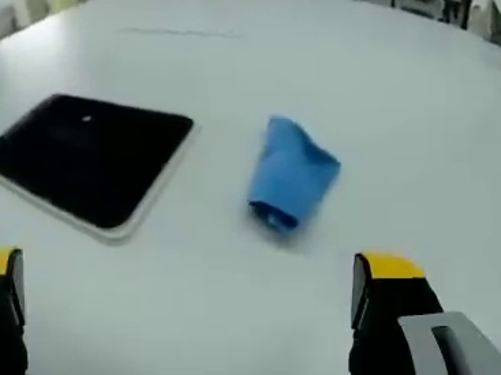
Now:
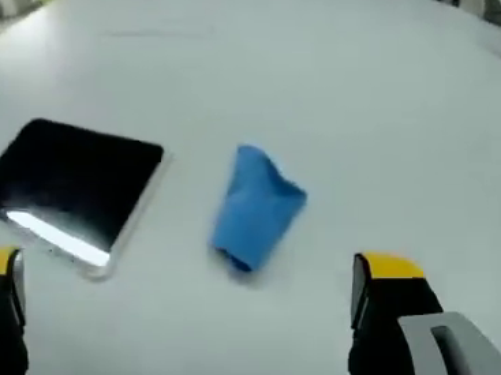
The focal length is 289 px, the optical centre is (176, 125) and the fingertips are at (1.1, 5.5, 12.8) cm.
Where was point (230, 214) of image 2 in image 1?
[266, 174]
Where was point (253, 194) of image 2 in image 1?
[288, 159]
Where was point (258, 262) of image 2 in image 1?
[301, 220]
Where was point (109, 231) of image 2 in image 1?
[133, 192]
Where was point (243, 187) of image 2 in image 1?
[277, 152]
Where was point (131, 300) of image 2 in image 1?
[150, 265]
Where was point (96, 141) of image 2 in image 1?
[120, 112]
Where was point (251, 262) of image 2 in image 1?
[297, 216]
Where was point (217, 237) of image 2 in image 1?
[254, 193]
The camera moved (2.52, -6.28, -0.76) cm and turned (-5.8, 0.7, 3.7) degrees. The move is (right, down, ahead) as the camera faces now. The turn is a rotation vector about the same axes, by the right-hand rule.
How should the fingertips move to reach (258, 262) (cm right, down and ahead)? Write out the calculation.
In image 1: (301, 220)
Lens distortion: too large to triangulate
Depth by eye: about 19.0 cm
Right of the camera: about 6.1 cm
Down from the camera: about 10.1 cm
Offset = (right, down, depth) - fingertips = (6.1, 10.1, 19.0) - (1.1, 5.5, 12.8) = (5.0, 4.6, 6.2) cm
Would closing now pinch that exact spot? no
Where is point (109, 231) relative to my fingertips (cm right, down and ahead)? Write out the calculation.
In image 1: (133, 192)
Lens distortion: too large to triangulate
Depth by eye: about 25.0 cm
Right of the camera: about -6.2 cm
Down from the camera: about 9.8 cm
Offset = (right, down, depth) - fingertips = (-6.2, 9.8, 25.0) - (1.1, 5.5, 12.8) = (-7.3, 4.3, 12.2) cm
Would closing now pinch that exact spot? no
